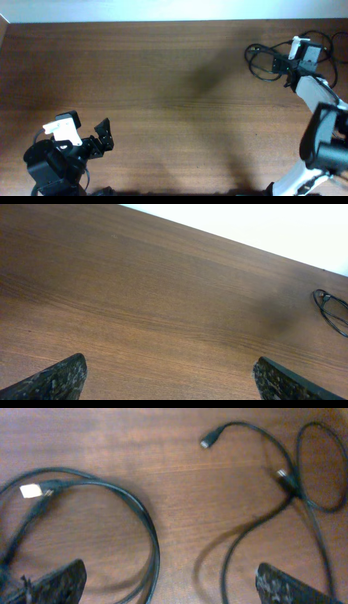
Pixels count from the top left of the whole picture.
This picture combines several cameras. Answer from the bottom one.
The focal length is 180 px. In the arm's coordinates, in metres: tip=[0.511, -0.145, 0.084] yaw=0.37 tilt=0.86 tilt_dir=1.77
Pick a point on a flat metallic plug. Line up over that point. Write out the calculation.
Flat metallic plug: pixel (30, 490)
Where the gripper would land: (155, 575)
Offset right in the image ≈ -0.134 m
Offset up in the image ≈ 0.081 m
Image right, in the arm's axes = (cos(yaw), sin(yaw)) = (cos(0.37), sin(0.37)) = (0.932, 0.362)
Image up, in the arm's axes = (-sin(yaw), cos(yaw)) = (-0.362, 0.932)
Move = offset right · image right + offset up · image up = -0.134 · (0.932, 0.362) + 0.081 · (-0.362, 0.932) = (-0.154, 0.027) m
Target = tip + move = (0.511, -0.145) + (-0.154, 0.027) = (0.357, -0.118) m
Length of the move = √((-0.154)² + 0.027²) = 0.156 m
Lined up already (within 0.02 m)? 0.156 ≥ 0.02, so no
